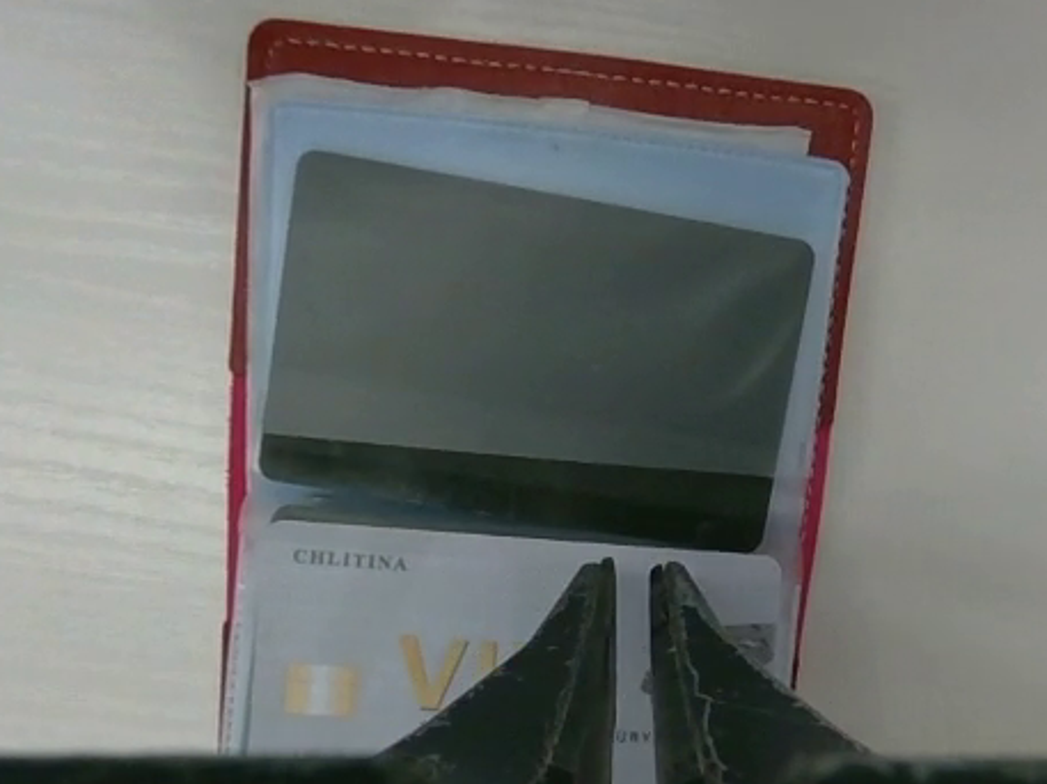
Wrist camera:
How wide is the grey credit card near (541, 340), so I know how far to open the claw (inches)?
2.1 inches
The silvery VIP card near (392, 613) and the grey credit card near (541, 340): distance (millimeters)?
51 millimeters
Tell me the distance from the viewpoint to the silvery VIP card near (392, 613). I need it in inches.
6.4 inches
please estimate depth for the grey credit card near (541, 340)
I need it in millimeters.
164 millimeters
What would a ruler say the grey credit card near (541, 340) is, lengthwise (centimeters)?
8.7 centimeters
